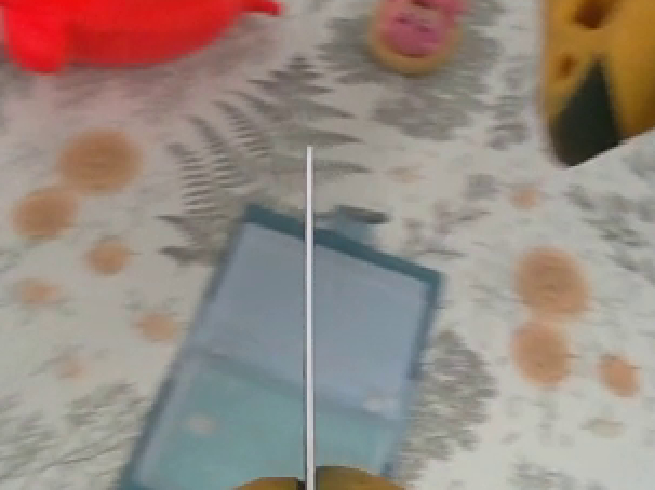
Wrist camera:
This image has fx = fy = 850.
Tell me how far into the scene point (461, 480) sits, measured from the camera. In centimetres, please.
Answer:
37.7 cm, roughly.
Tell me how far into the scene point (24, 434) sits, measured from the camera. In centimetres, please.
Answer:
35.2 cm, roughly.
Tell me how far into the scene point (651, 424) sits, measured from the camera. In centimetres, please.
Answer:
40.8 cm, roughly.
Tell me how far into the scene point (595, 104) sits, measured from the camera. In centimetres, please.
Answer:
18.0 cm, roughly.
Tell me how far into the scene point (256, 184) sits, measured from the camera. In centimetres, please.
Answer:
43.8 cm, roughly.
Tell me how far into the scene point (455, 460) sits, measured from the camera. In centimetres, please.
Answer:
38.1 cm, roughly.
